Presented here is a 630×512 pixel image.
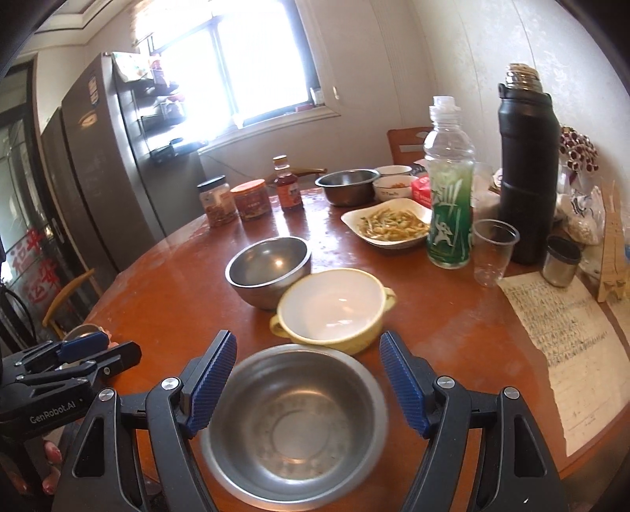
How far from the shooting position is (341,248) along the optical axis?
427 mm

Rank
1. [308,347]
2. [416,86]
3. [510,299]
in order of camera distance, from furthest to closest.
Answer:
[416,86]
[510,299]
[308,347]

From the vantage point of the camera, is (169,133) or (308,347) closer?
(308,347)

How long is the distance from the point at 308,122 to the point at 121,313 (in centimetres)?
132.6

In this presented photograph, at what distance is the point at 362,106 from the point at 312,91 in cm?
30.9

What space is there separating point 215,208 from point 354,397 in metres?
0.651

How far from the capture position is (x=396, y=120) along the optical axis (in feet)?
3.833

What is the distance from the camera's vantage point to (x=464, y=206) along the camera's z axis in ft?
0.839

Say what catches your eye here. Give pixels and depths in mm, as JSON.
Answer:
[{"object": "wide shallow steel bowl", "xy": [295, 429], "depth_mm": 184}, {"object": "deep round steel bowl", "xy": [270, 272], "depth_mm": 356}]

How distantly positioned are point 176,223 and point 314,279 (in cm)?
113.5

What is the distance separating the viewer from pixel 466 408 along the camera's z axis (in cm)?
5.7

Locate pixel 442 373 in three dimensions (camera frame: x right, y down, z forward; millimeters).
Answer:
(126, 101, 194)

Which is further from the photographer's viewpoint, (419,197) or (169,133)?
(169,133)

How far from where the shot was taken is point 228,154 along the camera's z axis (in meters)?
1.370

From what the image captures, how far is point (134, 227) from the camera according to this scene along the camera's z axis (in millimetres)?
948

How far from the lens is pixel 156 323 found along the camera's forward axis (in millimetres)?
359

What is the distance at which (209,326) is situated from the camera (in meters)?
0.328

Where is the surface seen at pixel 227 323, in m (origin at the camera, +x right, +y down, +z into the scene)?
(-0.118, 0.077, 0.325)
